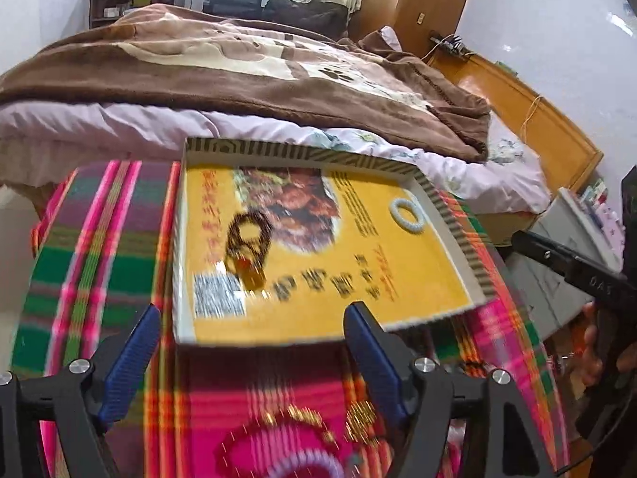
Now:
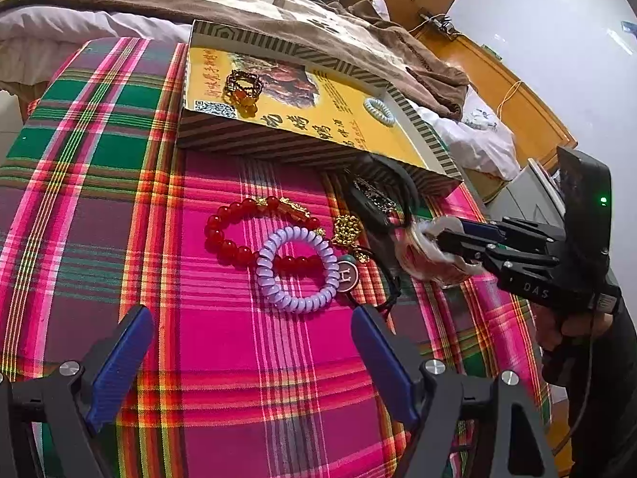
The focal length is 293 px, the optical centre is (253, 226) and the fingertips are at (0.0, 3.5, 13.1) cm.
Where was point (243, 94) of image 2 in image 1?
[248, 264]
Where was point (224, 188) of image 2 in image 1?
[230, 404]
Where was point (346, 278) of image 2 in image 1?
out of view
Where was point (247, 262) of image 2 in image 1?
out of view
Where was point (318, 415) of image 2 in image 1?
out of view
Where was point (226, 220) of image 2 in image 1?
[234, 444]
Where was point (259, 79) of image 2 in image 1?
[268, 217]
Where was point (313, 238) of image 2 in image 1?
[319, 461]
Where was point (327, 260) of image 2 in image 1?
[333, 472]
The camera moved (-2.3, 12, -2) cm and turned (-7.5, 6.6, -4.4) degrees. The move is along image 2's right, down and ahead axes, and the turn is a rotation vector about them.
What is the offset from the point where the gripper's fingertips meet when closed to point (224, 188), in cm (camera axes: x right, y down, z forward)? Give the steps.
In image 1: (230, 404)
Lens distortion: too large to triangulate
Depth ≈ 20.1 cm
Right of the camera = (x - centre x) · depth / focal length = (224 - 253) · 20.1 / 293 = -2.0 cm
Down from the camera = (y - centre y) · depth / focal length = (188 - 226) · 20.1 / 293 = -2.6 cm
From the fingertips = (right, down, depth) - fingertips = (-2.0, -2.6, 20.1) - (0.0, 3.5, 13.1) = (-2.0, -6.1, 7.0) cm
Between the fingers? no
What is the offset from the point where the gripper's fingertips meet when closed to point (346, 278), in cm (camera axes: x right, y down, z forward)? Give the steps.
In image 1: out of view, so can't triangulate
Depth ≈ 17.7 cm
Right of the camera ≈ 5.8 cm
Down from the camera ≈ 3.3 cm
From the fingertips = (right, down, depth) - fingertips = (5.8, 3.3, 17.7) - (0.0, 3.5, 13.1) = (5.8, -0.2, 4.6) cm
Between the fingers? no
